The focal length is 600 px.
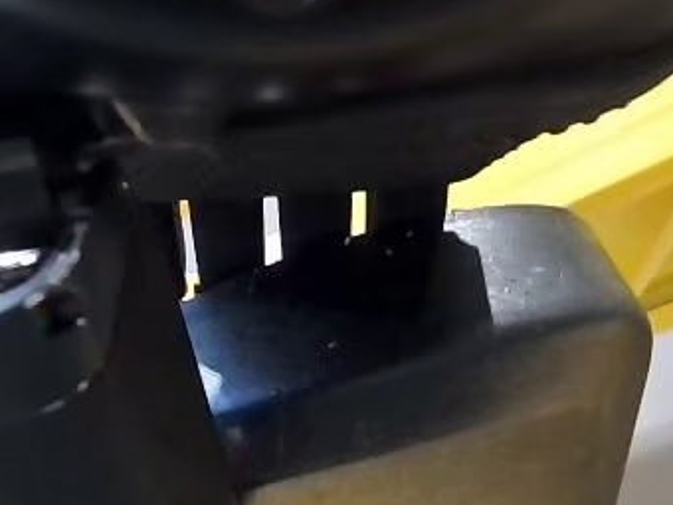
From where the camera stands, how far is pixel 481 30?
0.053 meters

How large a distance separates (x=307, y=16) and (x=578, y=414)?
77mm

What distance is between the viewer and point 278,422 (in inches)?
3.55

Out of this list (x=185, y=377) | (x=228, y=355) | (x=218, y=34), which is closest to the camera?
(x=218, y=34)

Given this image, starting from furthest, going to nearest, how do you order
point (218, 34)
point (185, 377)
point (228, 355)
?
point (228, 355) > point (185, 377) > point (218, 34)

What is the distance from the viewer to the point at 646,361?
106mm

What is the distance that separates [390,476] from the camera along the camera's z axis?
94 mm

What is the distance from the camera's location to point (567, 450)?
0.104 m

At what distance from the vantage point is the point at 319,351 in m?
0.098

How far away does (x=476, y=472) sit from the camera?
9.9 cm

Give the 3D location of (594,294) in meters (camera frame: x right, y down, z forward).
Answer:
(0.040, 0.007, 0.101)

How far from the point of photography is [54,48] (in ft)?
0.160

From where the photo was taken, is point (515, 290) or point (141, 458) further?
point (515, 290)

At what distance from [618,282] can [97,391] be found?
8.5 centimetres

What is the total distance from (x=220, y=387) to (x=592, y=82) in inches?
2.55

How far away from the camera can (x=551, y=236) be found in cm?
11.2

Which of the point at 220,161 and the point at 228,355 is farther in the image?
the point at 228,355

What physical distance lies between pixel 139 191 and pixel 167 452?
0.101 ft

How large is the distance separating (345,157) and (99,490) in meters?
0.046

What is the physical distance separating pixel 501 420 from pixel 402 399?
1.6 cm

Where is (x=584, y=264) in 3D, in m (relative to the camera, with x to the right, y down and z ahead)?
(0.040, 0.003, 0.107)

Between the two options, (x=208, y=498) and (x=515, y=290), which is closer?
(x=208, y=498)

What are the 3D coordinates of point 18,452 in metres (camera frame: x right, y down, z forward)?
(-0.034, 0.021, 0.058)
